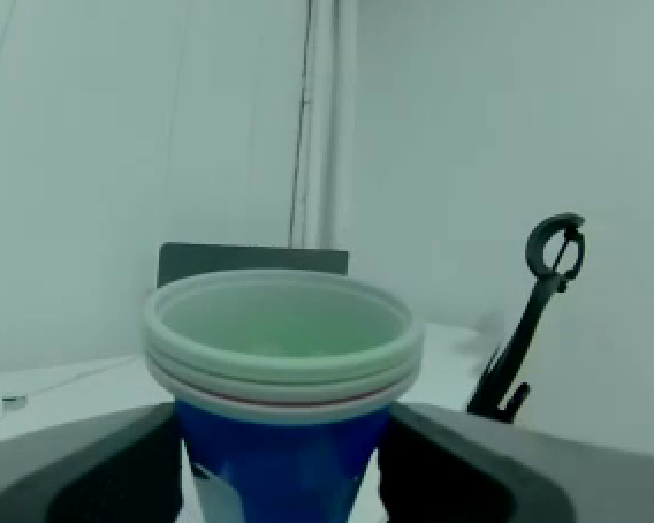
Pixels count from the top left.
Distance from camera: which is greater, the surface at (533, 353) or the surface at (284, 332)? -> surface at (533, 353)
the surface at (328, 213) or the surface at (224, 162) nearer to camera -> surface at (224, 162)
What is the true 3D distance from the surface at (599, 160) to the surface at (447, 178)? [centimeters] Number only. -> 58
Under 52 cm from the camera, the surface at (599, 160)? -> No.
